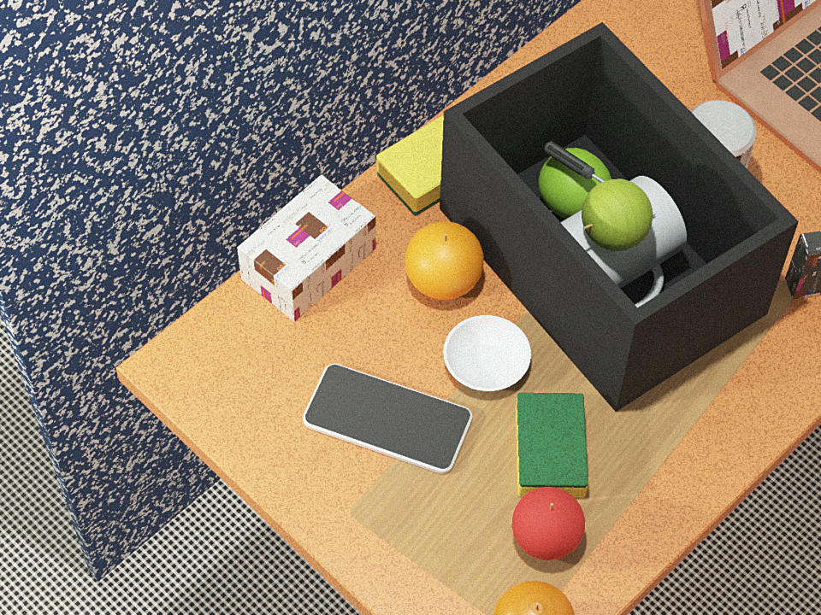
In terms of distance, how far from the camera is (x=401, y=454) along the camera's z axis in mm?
1801

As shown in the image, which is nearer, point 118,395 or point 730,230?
point 730,230

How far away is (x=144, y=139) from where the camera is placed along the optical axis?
2001mm

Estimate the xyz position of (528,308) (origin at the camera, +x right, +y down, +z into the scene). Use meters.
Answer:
(0.121, 0.001, 1.895)

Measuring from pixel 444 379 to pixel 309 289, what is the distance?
0.17m

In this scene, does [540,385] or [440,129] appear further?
[440,129]

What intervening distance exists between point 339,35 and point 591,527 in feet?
2.33

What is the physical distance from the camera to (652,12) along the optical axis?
211.0cm

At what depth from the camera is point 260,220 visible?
2.32 m

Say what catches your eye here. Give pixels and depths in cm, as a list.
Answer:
- phone (387, 418): 182.2 cm
- bowl (487, 353): 186.7 cm

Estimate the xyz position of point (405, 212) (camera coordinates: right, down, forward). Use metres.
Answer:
(-0.005, -0.101, 1.961)

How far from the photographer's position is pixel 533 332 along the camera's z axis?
1.89m

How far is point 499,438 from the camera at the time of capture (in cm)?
182.0

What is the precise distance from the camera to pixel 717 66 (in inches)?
80.12

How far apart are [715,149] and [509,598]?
0.48m

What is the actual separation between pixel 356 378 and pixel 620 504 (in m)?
0.29

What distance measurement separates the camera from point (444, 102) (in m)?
2.49

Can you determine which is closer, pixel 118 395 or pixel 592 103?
pixel 592 103
